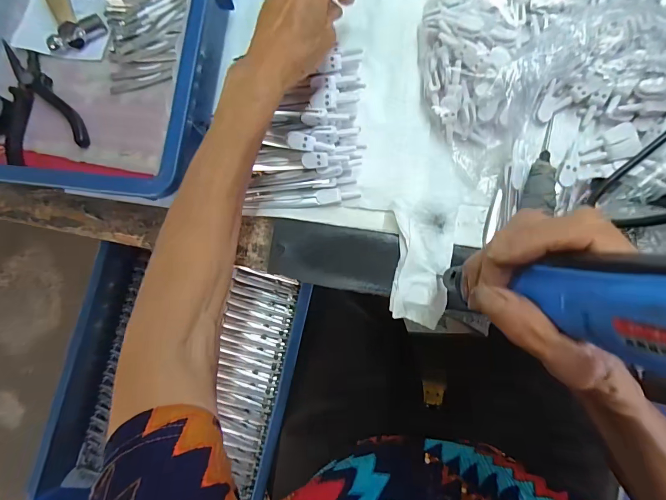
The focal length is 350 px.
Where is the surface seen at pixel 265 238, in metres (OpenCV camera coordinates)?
(-0.066, -0.012, 0.339)

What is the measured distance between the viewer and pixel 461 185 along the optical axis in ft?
1.045

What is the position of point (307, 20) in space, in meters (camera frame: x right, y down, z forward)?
(-0.018, -0.165, 0.246)

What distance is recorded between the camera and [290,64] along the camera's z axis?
0.807 ft

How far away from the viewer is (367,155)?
0.331m

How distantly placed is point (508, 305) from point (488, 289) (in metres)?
0.010

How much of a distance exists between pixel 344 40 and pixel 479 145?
0.168 meters

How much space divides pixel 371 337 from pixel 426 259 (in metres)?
0.156

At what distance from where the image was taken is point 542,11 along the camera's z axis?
298 millimetres

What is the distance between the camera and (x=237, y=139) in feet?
0.771

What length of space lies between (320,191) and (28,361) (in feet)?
4.494

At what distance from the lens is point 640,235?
303mm

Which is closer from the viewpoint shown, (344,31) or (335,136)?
(335,136)

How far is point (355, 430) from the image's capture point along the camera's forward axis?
0.401m

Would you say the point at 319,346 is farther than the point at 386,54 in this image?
Yes

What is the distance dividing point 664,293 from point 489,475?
0.253m

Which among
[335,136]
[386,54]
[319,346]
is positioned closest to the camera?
[335,136]

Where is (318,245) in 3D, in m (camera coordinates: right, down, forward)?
(-0.014, -0.004, 0.320)

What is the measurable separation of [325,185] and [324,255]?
0.214ft

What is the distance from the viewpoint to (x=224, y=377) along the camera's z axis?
0.467 m

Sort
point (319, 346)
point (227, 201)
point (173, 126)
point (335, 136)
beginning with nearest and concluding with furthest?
point (227, 201) → point (173, 126) → point (335, 136) → point (319, 346)

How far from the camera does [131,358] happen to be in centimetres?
21.5

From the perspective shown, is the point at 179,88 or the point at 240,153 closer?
the point at 240,153
